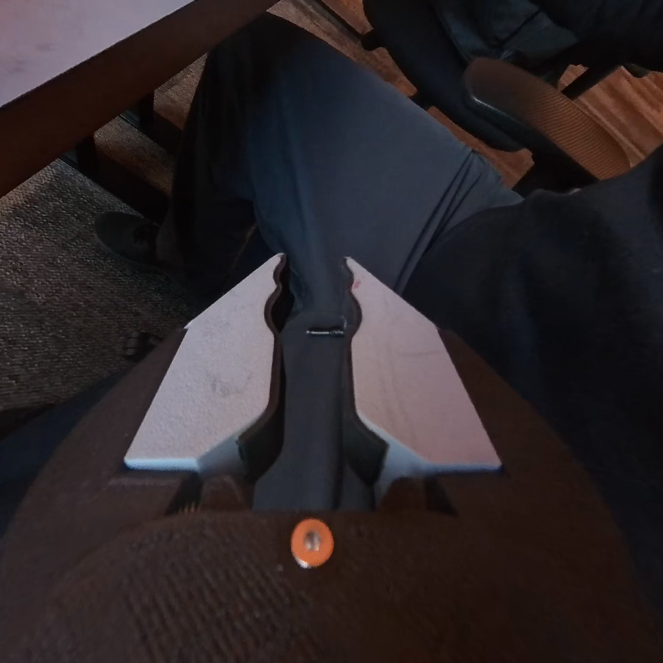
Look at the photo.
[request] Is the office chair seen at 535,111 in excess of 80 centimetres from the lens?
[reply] no
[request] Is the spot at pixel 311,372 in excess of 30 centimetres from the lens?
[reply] no
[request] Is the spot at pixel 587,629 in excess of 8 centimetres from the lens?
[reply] no
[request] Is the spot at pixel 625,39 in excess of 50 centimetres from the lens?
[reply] no
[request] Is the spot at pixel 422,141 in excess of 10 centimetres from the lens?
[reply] yes
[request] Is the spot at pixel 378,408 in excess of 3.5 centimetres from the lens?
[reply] yes
